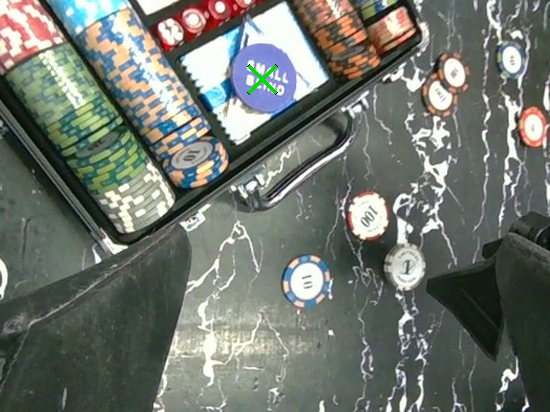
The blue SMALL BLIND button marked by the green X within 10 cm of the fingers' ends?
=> nope
